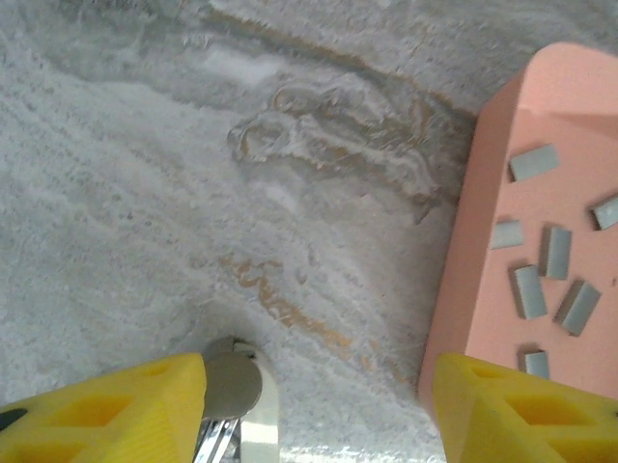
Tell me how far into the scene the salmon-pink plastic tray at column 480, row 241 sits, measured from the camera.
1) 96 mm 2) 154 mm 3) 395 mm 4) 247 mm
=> 2
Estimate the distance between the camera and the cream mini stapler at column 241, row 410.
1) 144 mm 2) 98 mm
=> 1
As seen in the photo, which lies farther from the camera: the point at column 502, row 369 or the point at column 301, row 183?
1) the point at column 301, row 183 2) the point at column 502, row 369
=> 1
